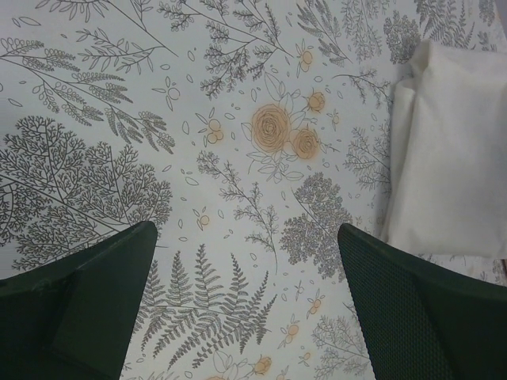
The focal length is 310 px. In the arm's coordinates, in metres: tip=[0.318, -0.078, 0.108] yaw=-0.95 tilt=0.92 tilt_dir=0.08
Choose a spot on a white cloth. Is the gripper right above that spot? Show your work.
White cloth: at (447, 203)
Where the gripper would land: (175, 203)
Error right in the picture: about 0.331 m
Error up in the picture: about -0.024 m
Picture right, in the arm's axes = (cos(yaw), sin(yaw)) = (cos(-0.95), sin(-0.95)) = (0.582, -0.813)
Picture up, in the arm's axes = (-sin(yaw), cos(yaw)) = (0.813, 0.582)
Move = error right * picture right + error up * picture up = 0.331 * (0.582, -0.813) + (-0.024) * (0.813, 0.582) = (0.173, -0.283) m
Target = tip + move = (0.318, -0.078) + (0.173, -0.283) = (0.491, -0.361) m
Distance to move = sqrt(0.173^2 + (-0.283)^2) = 0.332 m
Lined up (within 0.02 m)? 0.332 >= 0.02, so no
